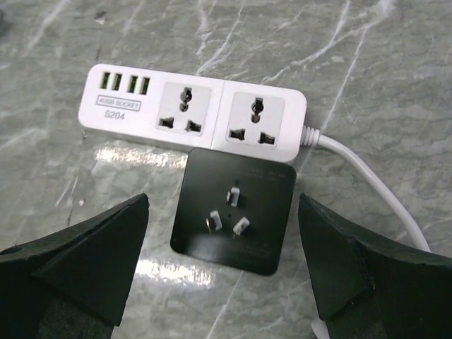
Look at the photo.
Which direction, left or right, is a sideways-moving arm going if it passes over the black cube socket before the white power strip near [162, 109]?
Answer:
left
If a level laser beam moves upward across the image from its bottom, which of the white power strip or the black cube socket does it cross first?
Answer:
the black cube socket
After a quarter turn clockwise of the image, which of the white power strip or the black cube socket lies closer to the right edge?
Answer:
the white power strip
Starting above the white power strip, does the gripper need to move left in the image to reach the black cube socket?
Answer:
no
